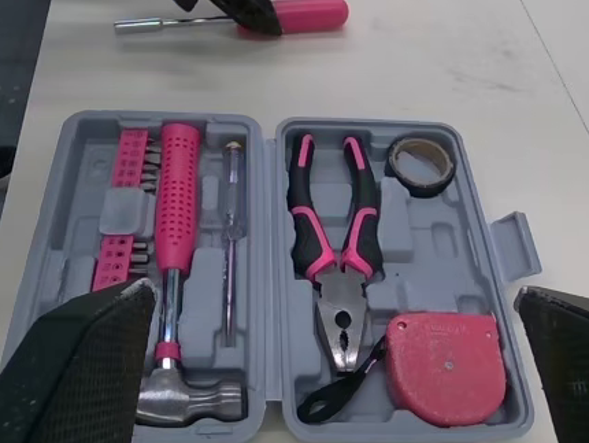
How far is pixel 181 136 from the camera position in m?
0.329

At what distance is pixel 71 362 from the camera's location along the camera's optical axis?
6.5 cm

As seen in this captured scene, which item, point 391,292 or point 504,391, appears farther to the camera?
point 391,292

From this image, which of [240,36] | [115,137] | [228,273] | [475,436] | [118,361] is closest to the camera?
[118,361]

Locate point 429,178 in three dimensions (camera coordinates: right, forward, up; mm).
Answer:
(83, 332, 26)

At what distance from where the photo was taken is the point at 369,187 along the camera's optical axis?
1.031ft

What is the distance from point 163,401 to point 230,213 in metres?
0.110

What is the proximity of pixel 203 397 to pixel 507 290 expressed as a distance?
17.4 cm

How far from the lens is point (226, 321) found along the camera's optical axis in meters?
0.263

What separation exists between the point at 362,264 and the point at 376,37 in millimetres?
223

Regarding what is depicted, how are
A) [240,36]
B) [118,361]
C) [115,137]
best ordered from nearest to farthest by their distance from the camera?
[118,361], [115,137], [240,36]

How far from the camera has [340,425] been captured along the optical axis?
0.780 ft

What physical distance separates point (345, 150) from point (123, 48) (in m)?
0.185

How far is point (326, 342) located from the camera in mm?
261

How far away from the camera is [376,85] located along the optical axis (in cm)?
39.5

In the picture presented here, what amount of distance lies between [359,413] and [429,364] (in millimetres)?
41

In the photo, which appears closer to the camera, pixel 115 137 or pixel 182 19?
pixel 115 137

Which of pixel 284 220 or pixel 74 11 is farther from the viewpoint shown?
pixel 74 11

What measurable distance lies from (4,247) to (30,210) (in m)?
0.027

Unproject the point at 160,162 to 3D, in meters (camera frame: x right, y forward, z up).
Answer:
(-0.081, 0.326, 0.035)

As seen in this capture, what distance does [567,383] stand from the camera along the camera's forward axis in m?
0.082

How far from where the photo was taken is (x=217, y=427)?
0.753ft

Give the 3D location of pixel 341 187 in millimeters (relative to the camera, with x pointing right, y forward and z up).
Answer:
(28, 324, 20)
